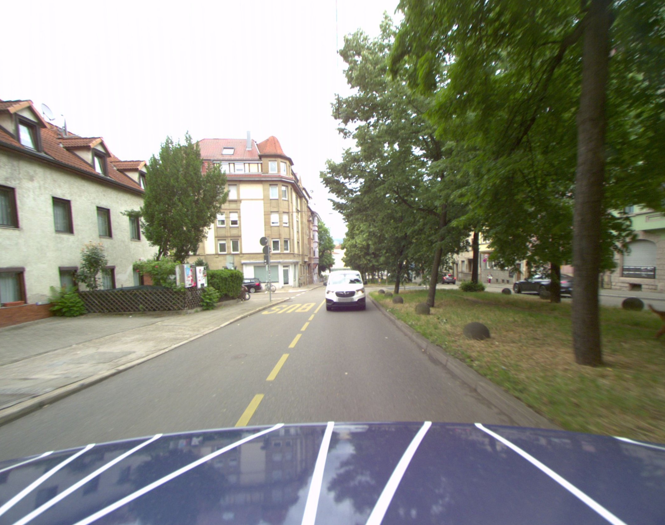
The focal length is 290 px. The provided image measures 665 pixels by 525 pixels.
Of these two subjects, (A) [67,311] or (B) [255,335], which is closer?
(B) [255,335]

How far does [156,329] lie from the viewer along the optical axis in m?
9.93

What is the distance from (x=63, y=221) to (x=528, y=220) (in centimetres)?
1819

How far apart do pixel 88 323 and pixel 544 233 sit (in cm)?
1528

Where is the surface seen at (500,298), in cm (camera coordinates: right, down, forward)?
(823, 179, 1406)

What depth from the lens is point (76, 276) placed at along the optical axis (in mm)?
12335

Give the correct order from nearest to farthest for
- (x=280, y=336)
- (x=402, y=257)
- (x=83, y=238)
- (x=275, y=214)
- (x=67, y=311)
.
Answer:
(x=280, y=336)
(x=67, y=311)
(x=83, y=238)
(x=402, y=257)
(x=275, y=214)

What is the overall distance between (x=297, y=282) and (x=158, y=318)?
27.2m

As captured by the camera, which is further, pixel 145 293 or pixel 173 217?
pixel 173 217

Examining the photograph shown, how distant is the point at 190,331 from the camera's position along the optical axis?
944 centimetres

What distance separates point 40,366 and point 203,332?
3.91 metres

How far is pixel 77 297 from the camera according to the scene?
12.3 metres

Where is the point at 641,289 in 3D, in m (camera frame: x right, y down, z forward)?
(19.10, 1.68, 17.78)

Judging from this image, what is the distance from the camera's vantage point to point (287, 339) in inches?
302

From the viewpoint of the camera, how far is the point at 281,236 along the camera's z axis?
1383 inches

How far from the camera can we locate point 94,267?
41.6 feet

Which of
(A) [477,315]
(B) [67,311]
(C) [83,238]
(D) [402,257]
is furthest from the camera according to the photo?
(D) [402,257]

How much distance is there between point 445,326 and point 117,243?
56.6 ft

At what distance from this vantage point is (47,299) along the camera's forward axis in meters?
11.8

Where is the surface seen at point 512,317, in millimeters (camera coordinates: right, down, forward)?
(5292, 1629, 8405)

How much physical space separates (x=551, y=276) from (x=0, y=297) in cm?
1959

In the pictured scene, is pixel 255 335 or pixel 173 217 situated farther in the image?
pixel 173 217

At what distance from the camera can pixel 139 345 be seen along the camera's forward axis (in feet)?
24.9
